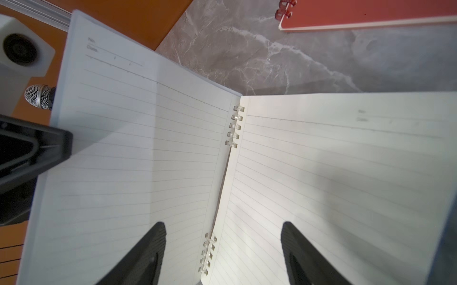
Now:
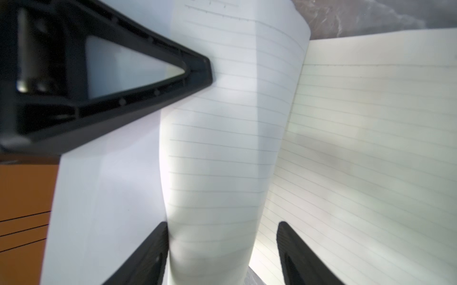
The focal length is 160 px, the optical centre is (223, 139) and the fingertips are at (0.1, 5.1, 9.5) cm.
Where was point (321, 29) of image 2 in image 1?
[275, 82]
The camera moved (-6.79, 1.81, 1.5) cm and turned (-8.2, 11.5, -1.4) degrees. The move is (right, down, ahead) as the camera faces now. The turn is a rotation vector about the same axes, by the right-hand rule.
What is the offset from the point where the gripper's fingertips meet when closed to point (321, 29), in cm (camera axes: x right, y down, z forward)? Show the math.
Same point in image 1: (275, 82)
Lens distortion: small
With the camera's turn undone = (275, 82) rotated by (8.2, -11.5, 1.4) degrees = (245, 59)
Parallax in x = 245 - 321 = -76 px
Pixels from centre = 245 - 223 = 22 px
Depth = (focal length * move right - pixels from centre * move ahead) / parallax = (160 * (-6.79) - 22 * 1.5) / (-76) = (-1086.4 - 33) / (-76) = -1119.4 / (-76) = 14.7 cm
Right of the camera: about 9.0 cm
Down from the camera: about -9.5 cm
From the fingertips = (right, down, depth) - fingertips = (9.0, -9.5, 14.7) - (0.1, 5.1, 9.5) = (8.9, -14.6, 5.2) cm
If I closed now, would that point be between the fingertips? no
